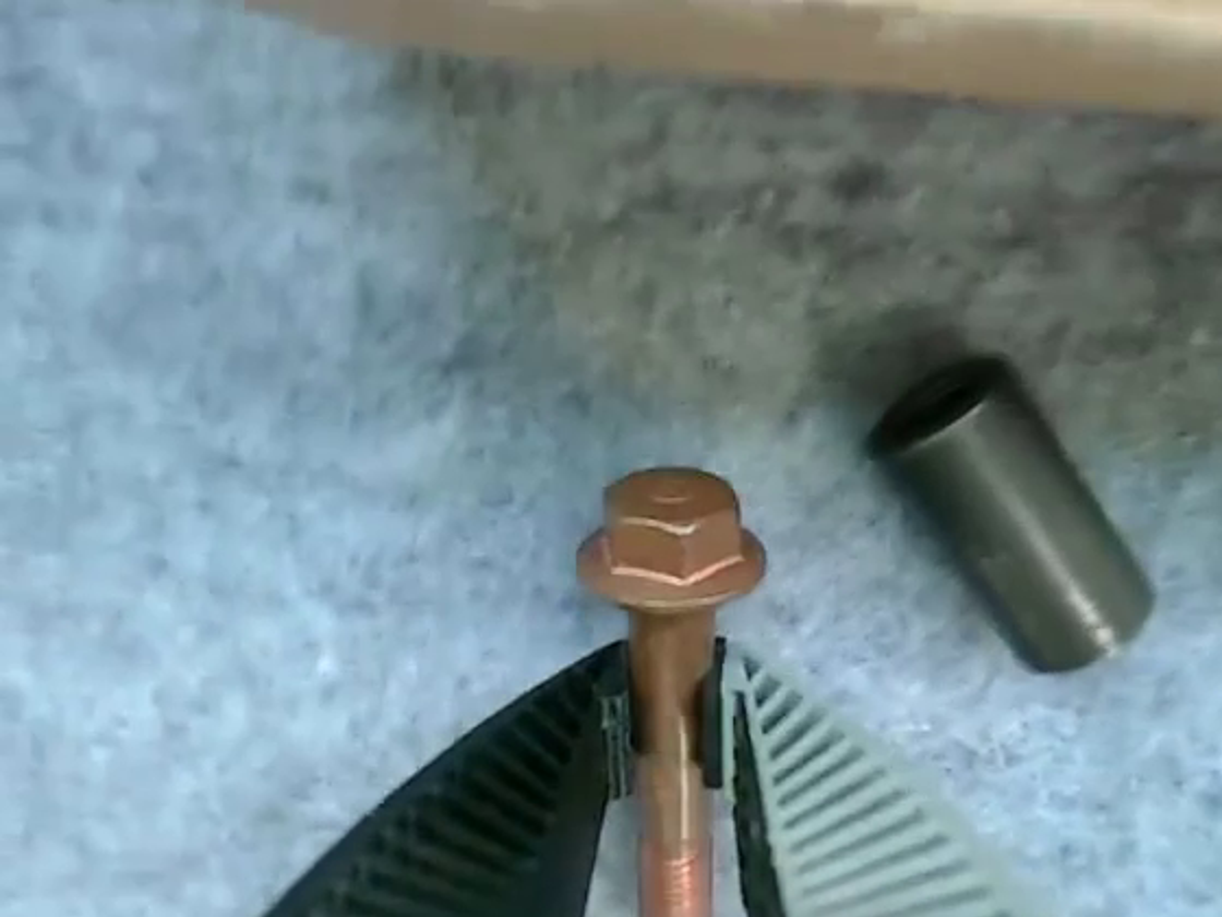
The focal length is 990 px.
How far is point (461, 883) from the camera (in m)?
0.086
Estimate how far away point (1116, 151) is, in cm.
10.1
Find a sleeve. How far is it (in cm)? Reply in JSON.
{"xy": [1011, 516], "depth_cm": 10.3}
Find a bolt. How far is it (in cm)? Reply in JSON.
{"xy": [671, 656], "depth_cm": 11.0}
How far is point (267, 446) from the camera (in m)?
0.112
